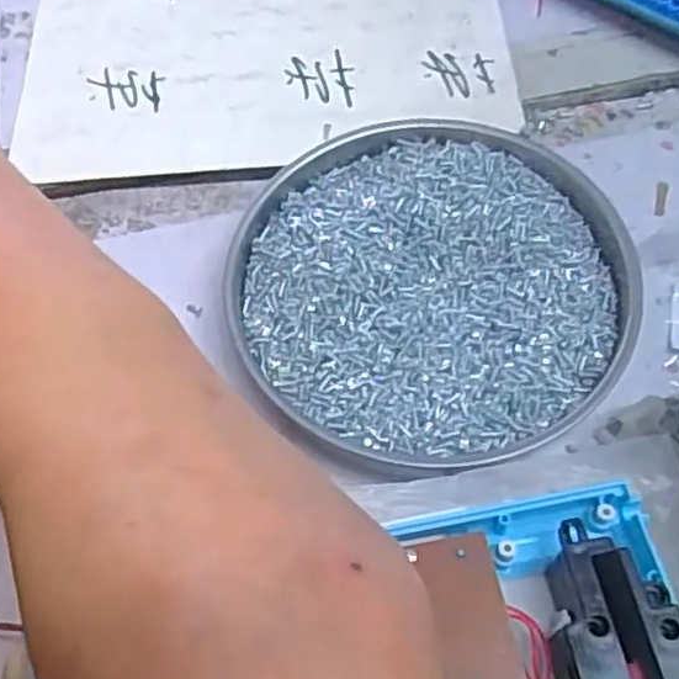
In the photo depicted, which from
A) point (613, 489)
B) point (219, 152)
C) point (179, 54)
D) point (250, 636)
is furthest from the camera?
point (179, 54)

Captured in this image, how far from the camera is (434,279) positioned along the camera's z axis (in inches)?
11.34

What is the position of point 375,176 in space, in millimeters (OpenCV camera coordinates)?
(13, -61, 308)

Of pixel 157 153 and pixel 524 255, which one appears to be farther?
pixel 157 153

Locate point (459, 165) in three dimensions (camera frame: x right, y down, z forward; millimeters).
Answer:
(45, -65, 306)

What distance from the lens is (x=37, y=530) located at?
150 mm

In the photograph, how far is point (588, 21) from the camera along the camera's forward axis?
0.36 meters

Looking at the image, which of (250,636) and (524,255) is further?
(524,255)

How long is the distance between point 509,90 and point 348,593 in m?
0.26

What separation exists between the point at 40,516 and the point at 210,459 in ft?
0.11

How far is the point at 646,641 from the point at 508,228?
14.9cm

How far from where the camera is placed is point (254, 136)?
331mm

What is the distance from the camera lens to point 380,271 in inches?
11.33

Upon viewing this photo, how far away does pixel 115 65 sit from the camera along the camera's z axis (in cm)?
35.8

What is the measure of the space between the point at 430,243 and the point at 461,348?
0.143ft

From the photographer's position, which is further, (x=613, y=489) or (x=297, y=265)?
(x=297, y=265)

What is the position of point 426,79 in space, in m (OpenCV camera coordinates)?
(0.037, -0.110, 0.349)

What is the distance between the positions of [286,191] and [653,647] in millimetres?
197

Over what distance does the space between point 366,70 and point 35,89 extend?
0.14 meters

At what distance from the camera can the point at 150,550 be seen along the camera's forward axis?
0.14 metres

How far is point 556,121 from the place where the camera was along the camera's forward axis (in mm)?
342

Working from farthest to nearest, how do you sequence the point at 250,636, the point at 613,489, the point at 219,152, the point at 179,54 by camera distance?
the point at 179,54 > the point at 219,152 > the point at 613,489 > the point at 250,636

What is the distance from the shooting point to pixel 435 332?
0.28m
